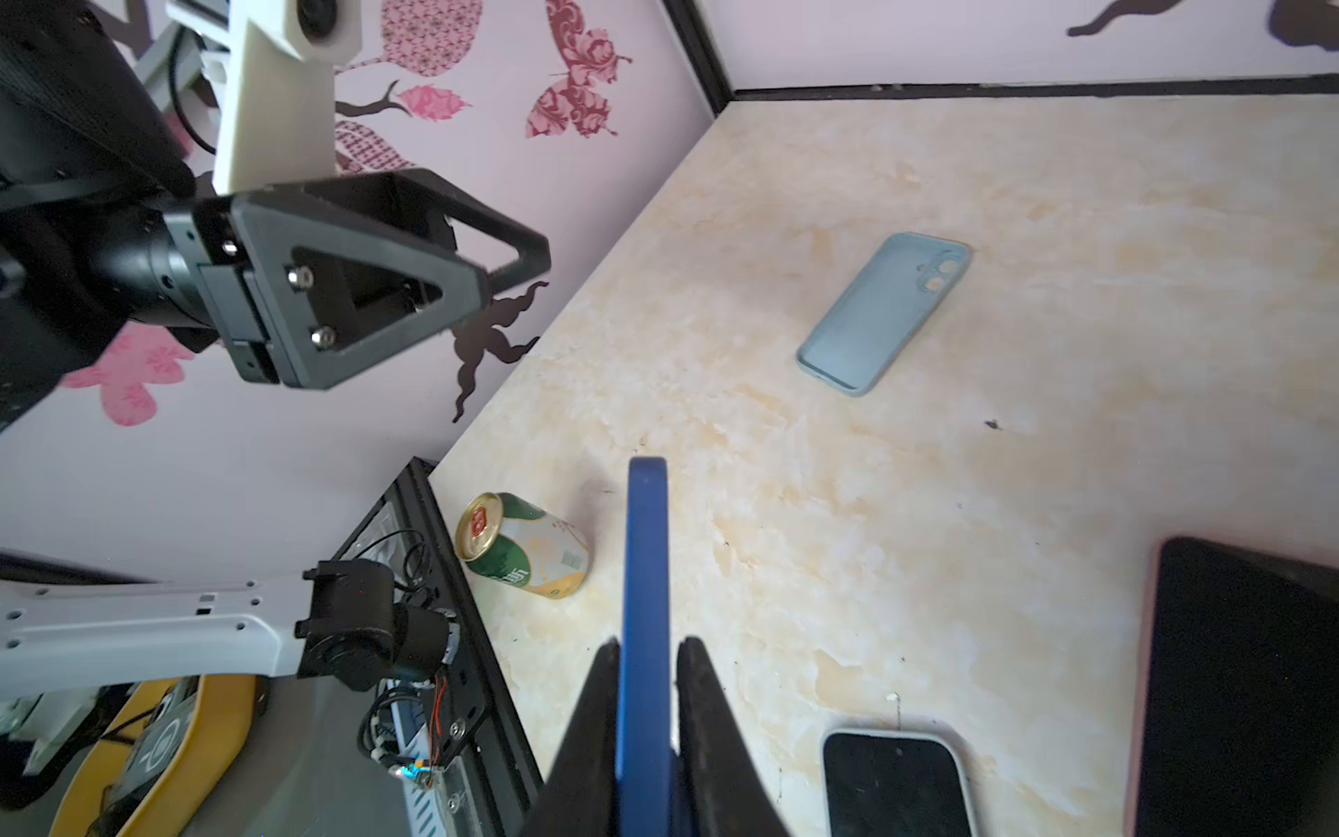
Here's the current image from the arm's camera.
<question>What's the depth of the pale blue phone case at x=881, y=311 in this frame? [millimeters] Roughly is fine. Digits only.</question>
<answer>407</answer>
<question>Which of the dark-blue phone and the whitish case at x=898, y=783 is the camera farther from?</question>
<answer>whitish case</answer>
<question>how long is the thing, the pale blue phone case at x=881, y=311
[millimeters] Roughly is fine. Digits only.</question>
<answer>154</answer>
